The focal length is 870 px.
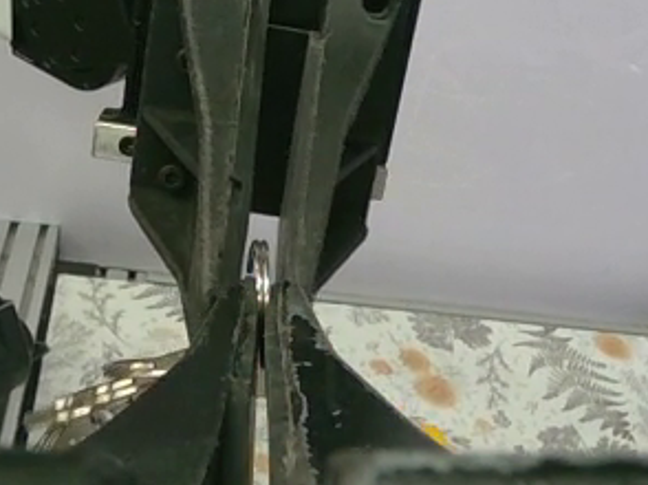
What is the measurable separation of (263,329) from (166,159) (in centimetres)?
9.9

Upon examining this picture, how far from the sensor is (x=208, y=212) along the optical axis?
0.163m

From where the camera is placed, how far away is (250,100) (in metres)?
0.173

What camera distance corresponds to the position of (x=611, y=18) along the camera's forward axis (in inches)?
32.31

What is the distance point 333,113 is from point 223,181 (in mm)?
28

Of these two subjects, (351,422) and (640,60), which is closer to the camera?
(351,422)

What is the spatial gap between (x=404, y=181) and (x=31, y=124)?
1.240 ft

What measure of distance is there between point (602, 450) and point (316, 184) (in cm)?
71.9

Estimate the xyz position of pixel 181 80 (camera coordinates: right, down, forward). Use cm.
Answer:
(-3.5, -4.0, 20.9)

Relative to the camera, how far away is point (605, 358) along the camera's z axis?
0.924m

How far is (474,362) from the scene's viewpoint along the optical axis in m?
0.869

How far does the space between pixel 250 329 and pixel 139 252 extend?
0.814m

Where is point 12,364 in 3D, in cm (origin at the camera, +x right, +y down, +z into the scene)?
(-20.8, 8.1, 56.9)

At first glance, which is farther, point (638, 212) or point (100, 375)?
point (638, 212)

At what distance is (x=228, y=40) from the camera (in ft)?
0.583

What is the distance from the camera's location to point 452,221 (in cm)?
93.9

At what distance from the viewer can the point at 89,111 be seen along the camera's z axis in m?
0.810

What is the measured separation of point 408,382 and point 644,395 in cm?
25.4

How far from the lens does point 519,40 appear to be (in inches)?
32.36

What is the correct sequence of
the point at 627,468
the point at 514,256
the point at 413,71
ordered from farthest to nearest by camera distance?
the point at 514,256, the point at 413,71, the point at 627,468

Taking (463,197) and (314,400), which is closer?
(314,400)

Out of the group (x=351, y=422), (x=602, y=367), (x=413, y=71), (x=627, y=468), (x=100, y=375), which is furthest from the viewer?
(x=602, y=367)

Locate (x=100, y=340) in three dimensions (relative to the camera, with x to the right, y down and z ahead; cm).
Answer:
(-20.0, 8.7, 76.6)
